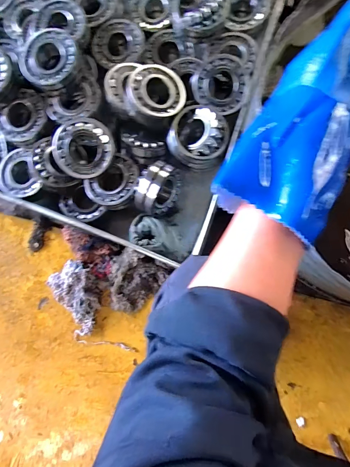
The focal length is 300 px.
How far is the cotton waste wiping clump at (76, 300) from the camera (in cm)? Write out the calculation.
Opposite edges: (51, 274), (90, 333)
Actual size ≈ 17.8 cm
Size in the image = √((90 − 51)² + (333 − 274)²) = 71 px
Distance from the camera = focal length × actual size / size in the image = 300 × 17.8 / 71 = 75.2 cm
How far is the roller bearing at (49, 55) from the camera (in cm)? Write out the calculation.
Opposite edges: (18, 59), (80, 59)
Actual size ≈ 11.7 cm
Size in the image = 80 − 18 = 62 px
Distance from the camera = focal length × actual size / size in the image = 300 × 11.7 / 62 = 56.6 cm
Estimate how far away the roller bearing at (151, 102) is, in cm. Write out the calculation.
Opposite edges: (155, 64), (155, 129)
Actual size ≈ 12.8 cm
Size in the image = 129 − 64 = 65 px
Distance from the camera = focal length × actual size / size in the image = 300 × 12.8 / 65 = 59.1 cm
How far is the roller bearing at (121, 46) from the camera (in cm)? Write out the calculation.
Opposite edges: (91, 43), (145, 43)
Actual size ≈ 11.7 cm
Size in the image = 145 − 91 = 54 px
Distance from the camera = focal length × actual size / size in the image = 300 × 11.7 / 54 = 65.0 cm
